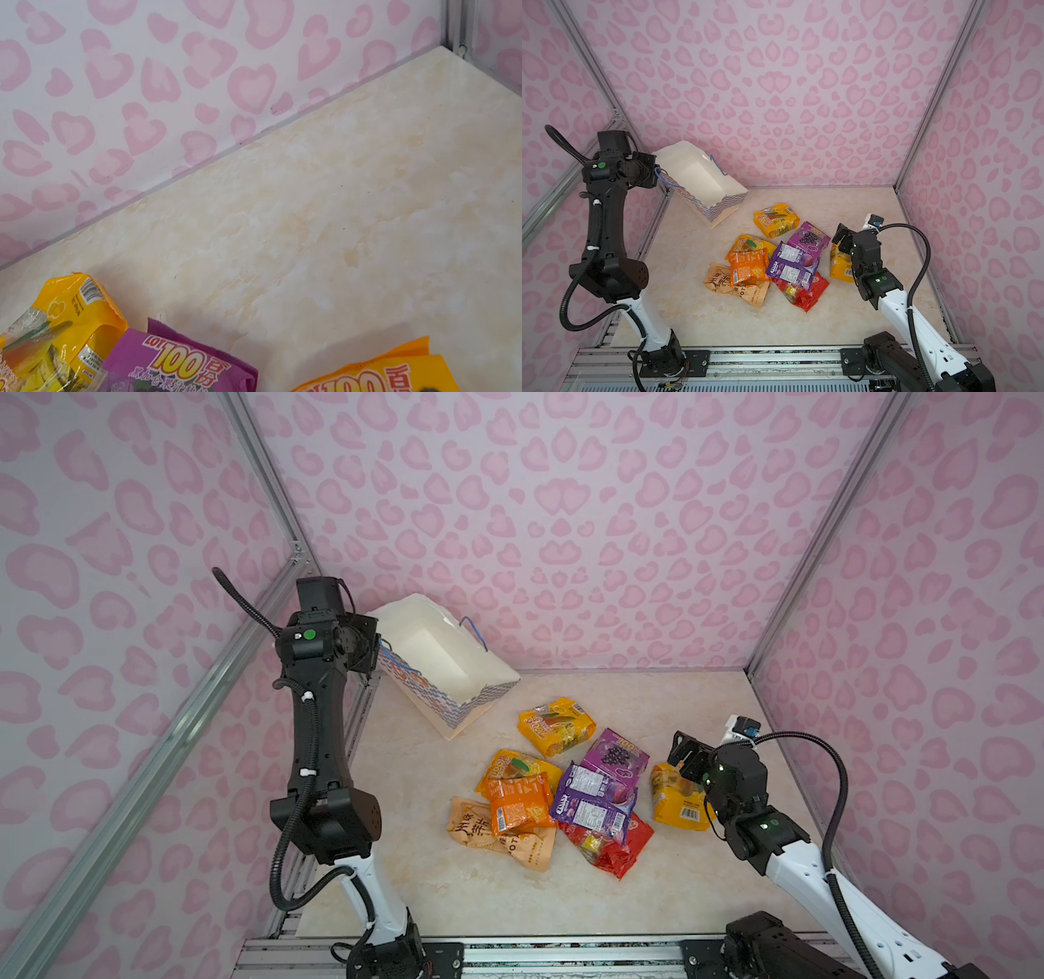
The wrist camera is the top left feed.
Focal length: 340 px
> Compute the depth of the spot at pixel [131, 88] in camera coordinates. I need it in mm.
Looks like 476mm.
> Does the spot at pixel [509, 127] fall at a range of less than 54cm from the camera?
Yes.
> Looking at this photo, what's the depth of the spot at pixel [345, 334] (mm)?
303mm or so.
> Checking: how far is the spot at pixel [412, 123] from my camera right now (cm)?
43.4cm from the camera.
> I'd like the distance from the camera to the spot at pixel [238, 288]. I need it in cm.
Close to 37.2cm.
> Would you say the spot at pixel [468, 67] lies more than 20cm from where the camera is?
Yes.
